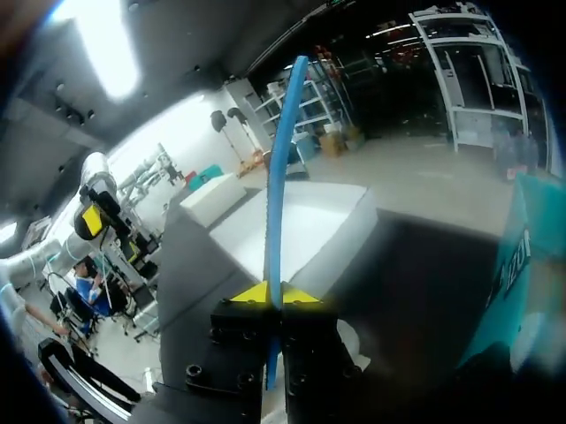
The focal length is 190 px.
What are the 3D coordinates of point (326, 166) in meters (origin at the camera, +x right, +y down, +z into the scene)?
(0.794, -0.745, 2.870)

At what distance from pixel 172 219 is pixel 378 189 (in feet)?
6.732

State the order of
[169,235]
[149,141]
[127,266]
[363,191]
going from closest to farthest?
[363,191], [169,235], [127,266], [149,141]

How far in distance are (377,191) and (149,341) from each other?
116.70 inches

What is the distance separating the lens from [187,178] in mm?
3633

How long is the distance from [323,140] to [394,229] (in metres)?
2.889

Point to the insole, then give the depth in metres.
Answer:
[281, 177], 0.094 metres

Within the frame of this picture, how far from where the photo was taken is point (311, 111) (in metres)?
3.391

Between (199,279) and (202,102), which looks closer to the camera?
(199,279)

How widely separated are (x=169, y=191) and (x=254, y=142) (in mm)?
2411

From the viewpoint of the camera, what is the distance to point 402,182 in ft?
5.248

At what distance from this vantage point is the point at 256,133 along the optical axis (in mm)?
4511

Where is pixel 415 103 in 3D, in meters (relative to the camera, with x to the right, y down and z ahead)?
(2.628, -2.081, 2.369)

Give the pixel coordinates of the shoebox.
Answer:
(301, 222)

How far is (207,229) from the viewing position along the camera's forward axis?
0.897 metres

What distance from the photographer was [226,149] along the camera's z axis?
4.241 m

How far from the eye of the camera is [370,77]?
277.5cm

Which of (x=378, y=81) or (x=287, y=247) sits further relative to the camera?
(x=378, y=81)

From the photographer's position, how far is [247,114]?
4307 millimetres
